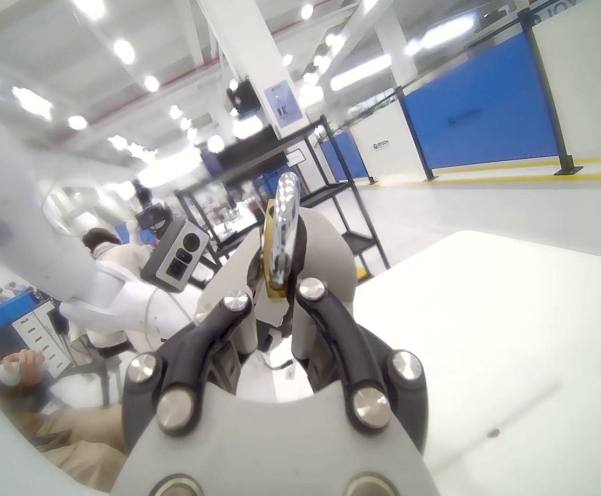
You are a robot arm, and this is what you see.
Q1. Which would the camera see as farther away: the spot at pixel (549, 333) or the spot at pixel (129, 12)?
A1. spot at pixel (129, 12)

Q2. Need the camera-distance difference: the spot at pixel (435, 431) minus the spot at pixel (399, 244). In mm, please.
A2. -1974

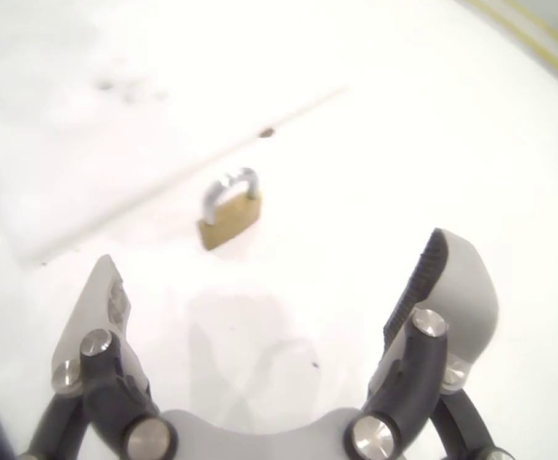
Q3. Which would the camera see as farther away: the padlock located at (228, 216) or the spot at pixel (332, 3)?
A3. spot at pixel (332, 3)

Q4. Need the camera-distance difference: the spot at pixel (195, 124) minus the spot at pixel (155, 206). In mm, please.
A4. 36

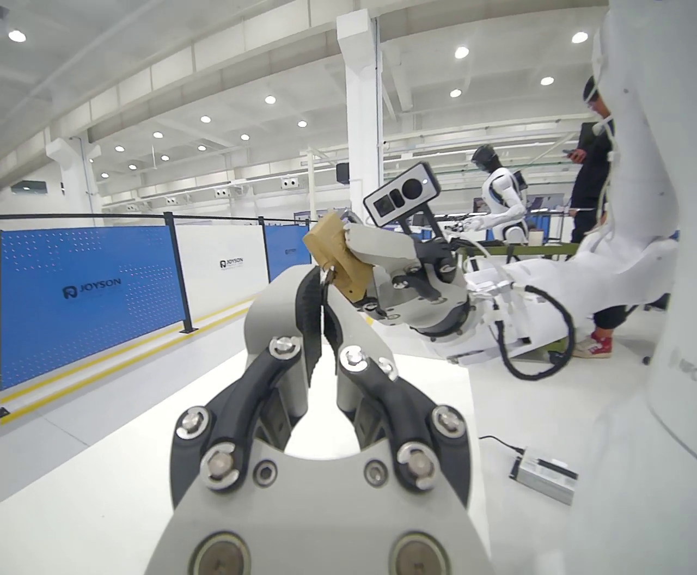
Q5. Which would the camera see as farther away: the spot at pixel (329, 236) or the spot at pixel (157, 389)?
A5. spot at pixel (157, 389)

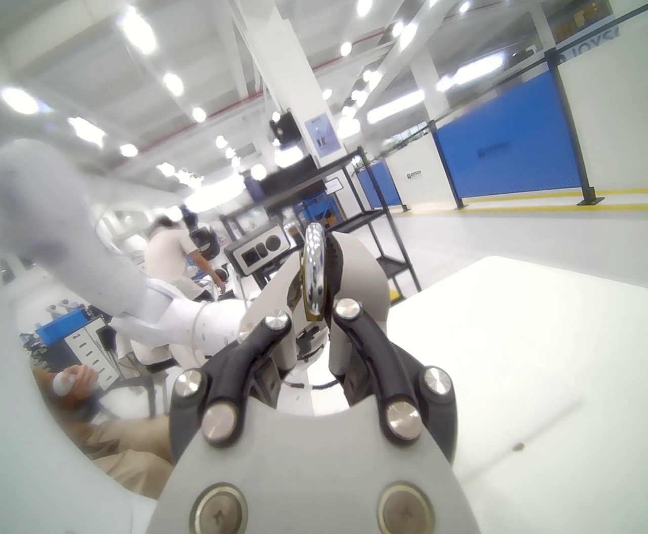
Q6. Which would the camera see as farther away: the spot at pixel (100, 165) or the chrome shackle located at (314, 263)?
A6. spot at pixel (100, 165)

